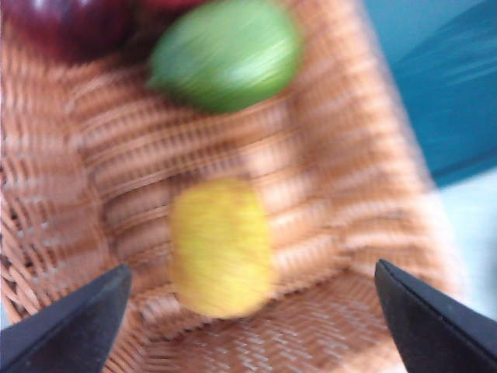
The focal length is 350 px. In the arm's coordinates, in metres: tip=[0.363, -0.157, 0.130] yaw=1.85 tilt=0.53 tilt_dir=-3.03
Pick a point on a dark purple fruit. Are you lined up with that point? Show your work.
Dark purple fruit: pixel (71, 26)
Spot straight below the gripper: (247, 263)
Offset right in the picture: about -0.086 m
Offset up in the picture: about 0.115 m
Picture right, in the arm's axes = (cos(yaw), sin(yaw)) = (cos(1.85), sin(1.85)) = (-0.276, 0.961)
Picture up, in the arm's axes = (-sin(yaw), cos(yaw)) = (-0.961, -0.276)
Move = offset right * picture right + offset up * picture up = -0.086 * (-0.276, 0.961) + 0.115 * (-0.961, -0.276) = (-0.087, -0.114) m
New position = tip + move = (0.363, -0.157) + (-0.087, -0.114) = (0.276, -0.271) m
Length of the move = sqrt((-0.087)^2 + (-0.114)^2) = 0.143 m
Lined up (within 0.02 m)? 0.143 >= 0.02, so no
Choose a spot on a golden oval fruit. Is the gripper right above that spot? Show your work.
Golden oval fruit: pixel (221, 249)
Spot straight below the gripper: (247, 263)
Offset right in the picture: about -0.013 m
Offset up in the picture: about 0.007 m
Picture right, in the arm's axes = (cos(yaw), sin(yaw)) = (cos(1.85), sin(1.85)) = (-0.276, 0.961)
Picture up, in the arm's axes = (-sin(yaw), cos(yaw)) = (-0.961, -0.276)
Move = offset right * picture right + offset up * picture up = -0.013 * (-0.276, 0.961) + 0.007 * (-0.961, -0.276) = (-0.003, -0.014) m
New position = tip + move = (0.363, -0.157) + (-0.003, -0.014) = (0.360, -0.171) m
Length of the move = sqrt((-0.003)^2 + (-0.014)^2) = 0.014 m
Lined up (within 0.02 m)? 0.014 < 0.02, so yes
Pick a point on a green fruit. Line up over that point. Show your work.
Green fruit: pixel (226, 54)
Spot straight below the gripper: (247, 263)
Offset right in the picture: about -0.011 m
Offset up in the picture: about 0.104 m
Picture right, in the arm's axes = (cos(yaw), sin(yaw)) = (cos(1.85), sin(1.85)) = (-0.276, 0.961)
Picture up, in the arm's axes = (-sin(yaw), cos(yaw)) = (-0.961, -0.276)
Move = offset right * picture right + offset up * picture up = -0.011 * (-0.276, 0.961) + 0.104 * (-0.961, -0.276) = (-0.097, -0.039) m
New position = tip + move = (0.363, -0.157) + (-0.097, -0.039) = (0.266, -0.196) m
Length of the move = sqrt((-0.097)^2 + (-0.039)^2) = 0.105 m
Already lined up (within 0.02 m)? 0.105 >= 0.02, so no
